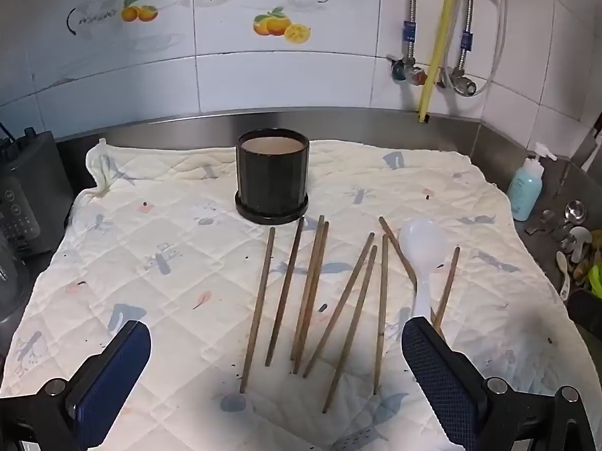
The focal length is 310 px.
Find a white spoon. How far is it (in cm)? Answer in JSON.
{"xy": [424, 242], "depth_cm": 40.4}
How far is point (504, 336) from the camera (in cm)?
27.3
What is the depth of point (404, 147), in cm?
59.4
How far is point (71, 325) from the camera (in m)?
0.29
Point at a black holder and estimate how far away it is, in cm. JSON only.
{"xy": [270, 157], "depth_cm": 37.7}
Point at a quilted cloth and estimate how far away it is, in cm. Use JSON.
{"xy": [157, 246], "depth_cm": 39.9}
